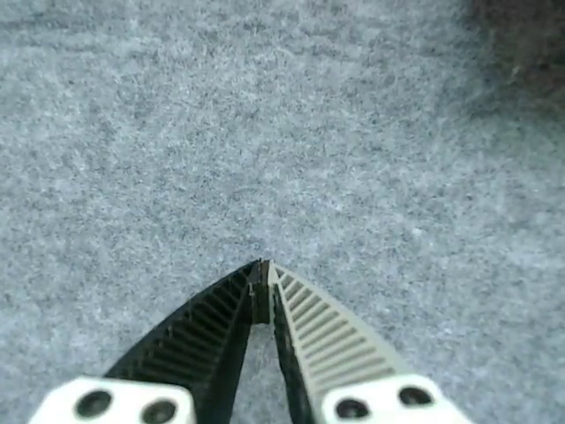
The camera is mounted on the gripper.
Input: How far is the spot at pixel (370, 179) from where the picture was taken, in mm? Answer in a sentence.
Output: The distance from the camera to the spot at pixel (370, 179) is 120mm.
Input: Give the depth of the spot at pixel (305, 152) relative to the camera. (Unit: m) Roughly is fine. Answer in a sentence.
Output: The estimated depth of the spot at pixel (305, 152) from the camera is 0.12m.
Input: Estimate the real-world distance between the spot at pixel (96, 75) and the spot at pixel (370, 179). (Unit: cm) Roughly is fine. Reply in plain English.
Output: Straight-line distance, the spot at pixel (96, 75) to the spot at pixel (370, 179): 9cm.
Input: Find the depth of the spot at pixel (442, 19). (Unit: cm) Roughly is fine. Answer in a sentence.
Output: The spot at pixel (442, 19) has a depth from the camera of 11cm.
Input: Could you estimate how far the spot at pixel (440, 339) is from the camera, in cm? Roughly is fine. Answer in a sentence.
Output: The range from the camera to the spot at pixel (440, 339) is 12cm.
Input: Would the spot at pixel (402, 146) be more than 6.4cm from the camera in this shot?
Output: Yes
